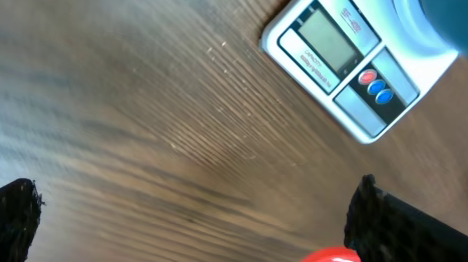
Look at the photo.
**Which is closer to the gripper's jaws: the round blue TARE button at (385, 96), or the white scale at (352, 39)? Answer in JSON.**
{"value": "white scale"}

